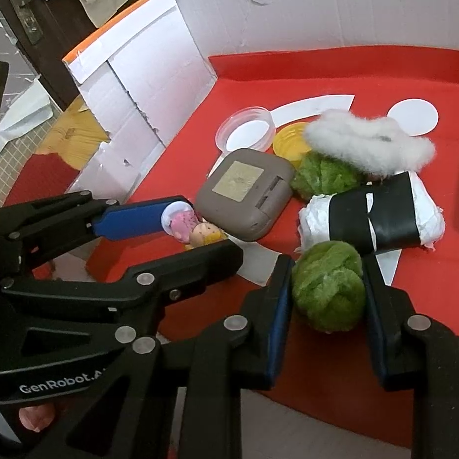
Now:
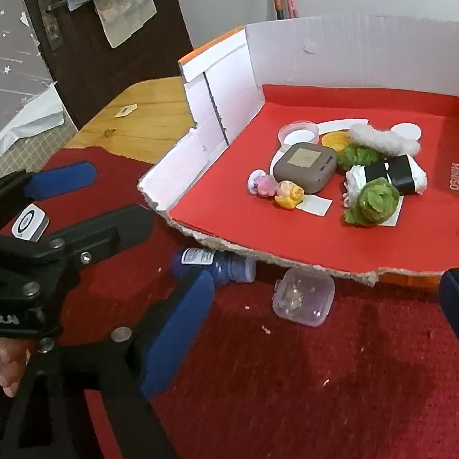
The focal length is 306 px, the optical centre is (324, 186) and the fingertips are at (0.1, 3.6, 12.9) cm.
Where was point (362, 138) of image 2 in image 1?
[327, 144]
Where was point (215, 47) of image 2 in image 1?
[122, 22]
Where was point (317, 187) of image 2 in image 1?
[255, 233]
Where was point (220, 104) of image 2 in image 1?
[141, 97]
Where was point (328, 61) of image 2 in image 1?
[288, 12]
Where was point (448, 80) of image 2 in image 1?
out of view
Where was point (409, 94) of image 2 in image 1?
[415, 52]
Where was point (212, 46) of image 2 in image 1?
[118, 22]
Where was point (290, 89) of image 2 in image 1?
[244, 58]
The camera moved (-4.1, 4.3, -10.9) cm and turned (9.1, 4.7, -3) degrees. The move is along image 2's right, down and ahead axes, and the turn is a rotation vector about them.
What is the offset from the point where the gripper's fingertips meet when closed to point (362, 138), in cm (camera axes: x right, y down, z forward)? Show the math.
Same point in image 1: (327, 144)
Lens distortion: small
With the camera's turn undone = (327, 144) rotated by (-9.1, -4.7, 3) degrees = (303, 192)
Disparity in x = 303 - 362 = -59 px
Pixels from centre = 303 - 324 = -21 px
Depth = (focal length * move right - pixels from centre * move ahead) / disparity = (306 * (-4.1) - (-21) * (-10.9)) / (-59) = (-1254.6 - 228.9) / (-59) = -1483.5 / (-59) = 25.1 cm
Right of the camera ~ 3.2 cm
Down from the camera ~ -4.1 cm
Offset = (right, down, depth) - fingertips = (3.2, -4.1, 25.1) - (0.1, 3.6, 12.9) = (3.1, -7.7, 12.2) cm
Is that point where the fingertips would close? no
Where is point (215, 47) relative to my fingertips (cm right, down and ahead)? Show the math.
Same point in image 1: (122, 22)
Lens distortion: too large to triangulate
Depth ~ 27.0 cm
Right of the camera ~ -11.0 cm
Down from the camera ~ -14.0 cm
Offset = (right, down, depth) - fingertips = (-11.0, -14.0, 27.0) - (0.1, 3.6, 12.9) = (-11.1, -17.6, 14.1) cm
Is that point where the fingertips would close? no
